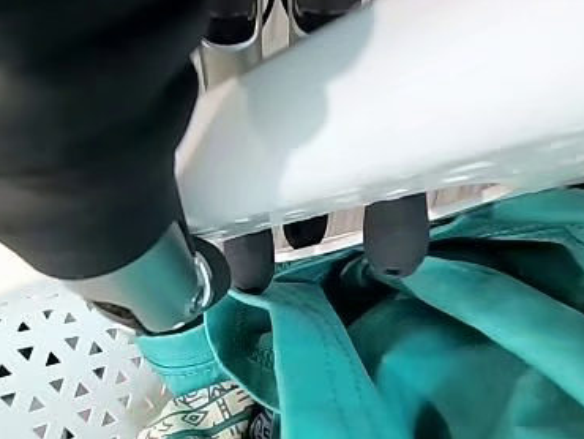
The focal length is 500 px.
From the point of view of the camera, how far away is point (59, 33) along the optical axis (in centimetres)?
4.6

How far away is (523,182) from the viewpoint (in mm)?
112

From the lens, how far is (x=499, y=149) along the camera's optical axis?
2.64 inches

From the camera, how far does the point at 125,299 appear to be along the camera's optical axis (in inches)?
3.38

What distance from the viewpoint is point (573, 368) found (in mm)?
115

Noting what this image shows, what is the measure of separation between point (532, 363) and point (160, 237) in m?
0.095

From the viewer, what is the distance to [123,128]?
0.190 ft

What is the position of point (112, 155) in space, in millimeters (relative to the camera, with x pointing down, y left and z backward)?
(-8, 22, -60)

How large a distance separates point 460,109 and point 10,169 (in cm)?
5.4

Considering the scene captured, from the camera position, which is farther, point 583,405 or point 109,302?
point 583,405

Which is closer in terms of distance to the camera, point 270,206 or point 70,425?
point 270,206

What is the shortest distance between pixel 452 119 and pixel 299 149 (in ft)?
0.078

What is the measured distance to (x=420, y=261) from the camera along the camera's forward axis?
114 mm

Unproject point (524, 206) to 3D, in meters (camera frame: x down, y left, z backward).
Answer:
(-0.004, -0.063, -0.140)

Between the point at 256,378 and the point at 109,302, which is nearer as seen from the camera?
the point at 109,302

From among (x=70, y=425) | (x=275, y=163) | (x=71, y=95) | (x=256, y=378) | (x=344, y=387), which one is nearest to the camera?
(x=71, y=95)

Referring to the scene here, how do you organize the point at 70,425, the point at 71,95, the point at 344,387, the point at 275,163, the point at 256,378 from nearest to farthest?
the point at 71,95
the point at 275,163
the point at 344,387
the point at 256,378
the point at 70,425

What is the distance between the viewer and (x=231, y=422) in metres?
0.159

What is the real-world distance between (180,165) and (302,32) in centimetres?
4.8

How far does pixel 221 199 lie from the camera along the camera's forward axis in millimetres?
94

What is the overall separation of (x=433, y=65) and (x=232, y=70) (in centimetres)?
7.6

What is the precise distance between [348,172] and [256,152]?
0.016 metres

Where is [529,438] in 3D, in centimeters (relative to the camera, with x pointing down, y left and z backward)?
(4.9, -5.3, -11.3)
